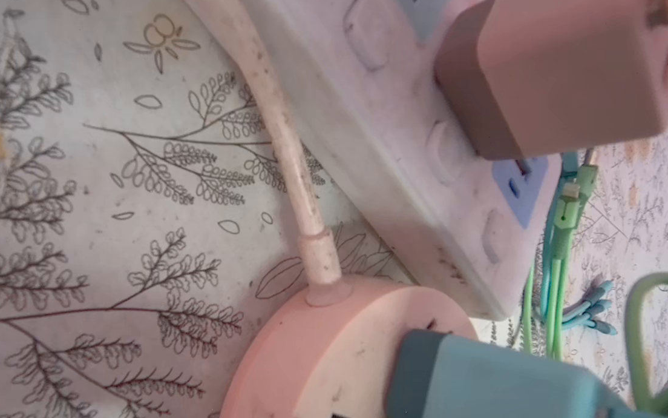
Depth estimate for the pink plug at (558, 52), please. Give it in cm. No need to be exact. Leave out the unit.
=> 11
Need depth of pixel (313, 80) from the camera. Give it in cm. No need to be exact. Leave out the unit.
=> 10
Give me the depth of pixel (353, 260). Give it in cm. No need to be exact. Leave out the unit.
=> 15
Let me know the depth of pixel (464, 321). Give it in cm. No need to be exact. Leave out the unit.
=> 14
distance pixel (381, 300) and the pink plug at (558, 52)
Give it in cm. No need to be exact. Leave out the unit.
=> 7
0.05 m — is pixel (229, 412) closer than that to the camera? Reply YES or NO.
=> NO
